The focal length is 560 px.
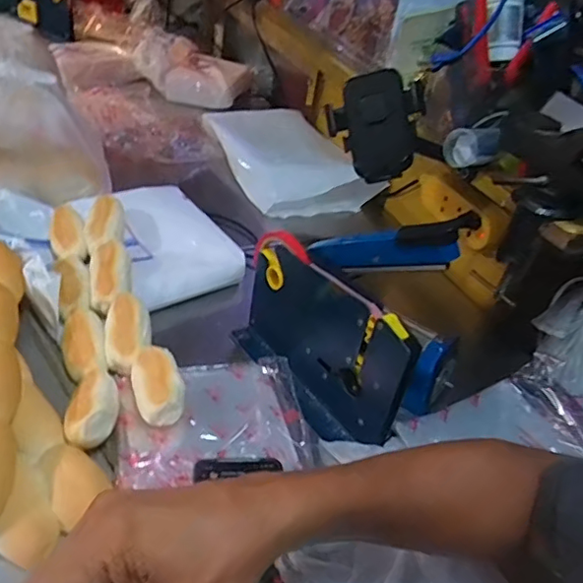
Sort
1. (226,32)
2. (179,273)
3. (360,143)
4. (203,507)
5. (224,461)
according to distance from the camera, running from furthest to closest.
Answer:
(226,32) → (179,273) → (360,143) → (224,461) → (203,507)

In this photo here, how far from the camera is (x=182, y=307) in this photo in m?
0.652

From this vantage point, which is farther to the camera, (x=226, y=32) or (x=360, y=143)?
(x=226, y=32)

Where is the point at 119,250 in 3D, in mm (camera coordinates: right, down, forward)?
(-194, -45, 629)

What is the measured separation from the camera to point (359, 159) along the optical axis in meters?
0.606

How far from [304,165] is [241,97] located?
469mm

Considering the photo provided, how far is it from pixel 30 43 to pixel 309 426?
67.4 cm

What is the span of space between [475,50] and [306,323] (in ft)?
1.098

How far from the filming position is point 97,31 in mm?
1388

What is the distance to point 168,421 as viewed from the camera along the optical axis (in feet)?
1.644

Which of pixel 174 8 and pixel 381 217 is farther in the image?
pixel 174 8

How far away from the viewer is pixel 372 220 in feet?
3.133

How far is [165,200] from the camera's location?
2.505ft

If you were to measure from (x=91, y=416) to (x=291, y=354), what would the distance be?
0.235 m

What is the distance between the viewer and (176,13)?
1.612 meters

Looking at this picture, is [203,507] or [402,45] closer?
[203,507]

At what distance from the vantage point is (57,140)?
2.267 feet

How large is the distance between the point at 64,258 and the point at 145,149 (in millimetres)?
392

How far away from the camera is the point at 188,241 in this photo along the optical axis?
70.7cm

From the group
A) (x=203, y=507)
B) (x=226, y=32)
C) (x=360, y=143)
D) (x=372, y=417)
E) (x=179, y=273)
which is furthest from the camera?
(x=226, y=32)

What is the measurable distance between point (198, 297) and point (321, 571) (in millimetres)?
353

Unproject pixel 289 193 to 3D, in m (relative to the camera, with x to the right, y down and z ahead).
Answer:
(-0.004, -0.151, 0.872)

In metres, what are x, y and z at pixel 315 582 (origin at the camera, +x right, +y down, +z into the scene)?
(0.017, 0.211, 0.395)
